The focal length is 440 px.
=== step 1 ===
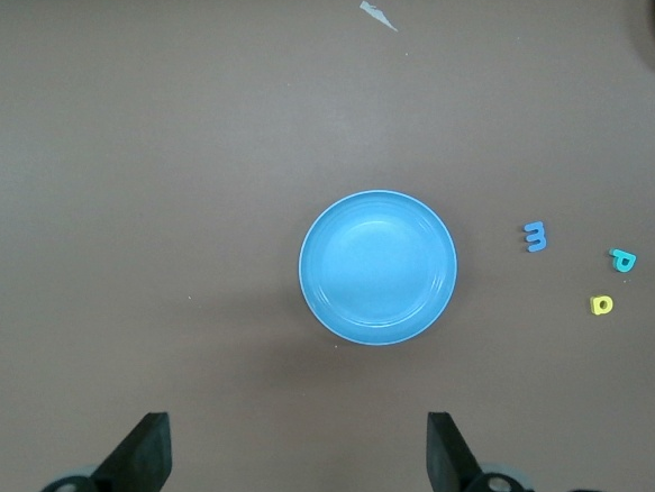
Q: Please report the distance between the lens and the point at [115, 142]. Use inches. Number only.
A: 21.8
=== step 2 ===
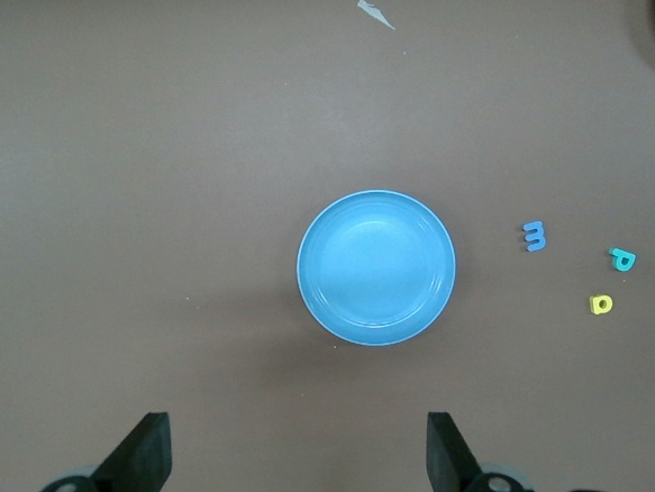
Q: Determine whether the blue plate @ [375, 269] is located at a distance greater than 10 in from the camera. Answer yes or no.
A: Yes
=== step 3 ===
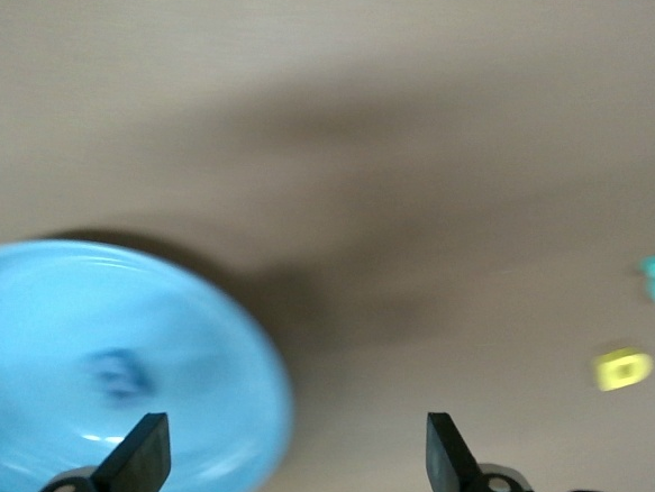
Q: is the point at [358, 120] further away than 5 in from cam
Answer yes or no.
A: Yes
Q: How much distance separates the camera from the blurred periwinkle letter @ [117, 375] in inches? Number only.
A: 9.4
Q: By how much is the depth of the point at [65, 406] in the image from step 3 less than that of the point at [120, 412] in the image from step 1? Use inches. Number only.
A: 13.3
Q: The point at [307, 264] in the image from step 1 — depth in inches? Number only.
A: 21.6
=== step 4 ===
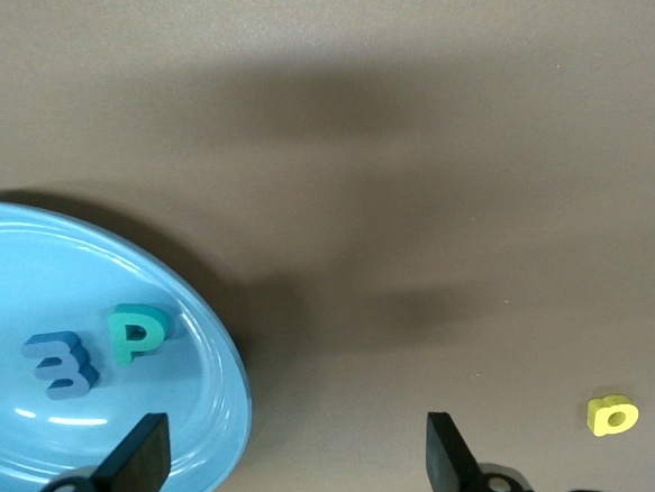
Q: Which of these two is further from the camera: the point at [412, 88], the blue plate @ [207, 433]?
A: blue plate @ [207, 433]
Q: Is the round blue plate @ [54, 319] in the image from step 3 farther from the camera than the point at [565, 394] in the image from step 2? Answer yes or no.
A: No
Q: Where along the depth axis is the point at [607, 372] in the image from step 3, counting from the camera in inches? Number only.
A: 10.4
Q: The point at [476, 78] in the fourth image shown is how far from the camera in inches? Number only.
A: 6.8
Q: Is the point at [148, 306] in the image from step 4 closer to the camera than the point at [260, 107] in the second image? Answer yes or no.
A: Yes
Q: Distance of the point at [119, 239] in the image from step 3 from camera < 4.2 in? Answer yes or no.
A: No
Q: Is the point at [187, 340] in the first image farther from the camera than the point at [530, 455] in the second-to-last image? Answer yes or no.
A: Yes
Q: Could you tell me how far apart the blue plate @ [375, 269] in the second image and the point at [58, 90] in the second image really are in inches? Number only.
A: 18.0
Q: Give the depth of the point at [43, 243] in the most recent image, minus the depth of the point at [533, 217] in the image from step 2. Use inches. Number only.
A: -14.6
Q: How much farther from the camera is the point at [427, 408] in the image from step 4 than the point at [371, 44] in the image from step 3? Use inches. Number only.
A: 2.1
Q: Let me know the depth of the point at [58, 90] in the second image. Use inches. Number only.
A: 21.4
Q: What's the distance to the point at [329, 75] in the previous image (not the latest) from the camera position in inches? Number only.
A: 7.7
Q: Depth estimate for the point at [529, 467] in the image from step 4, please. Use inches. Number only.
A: 10.6
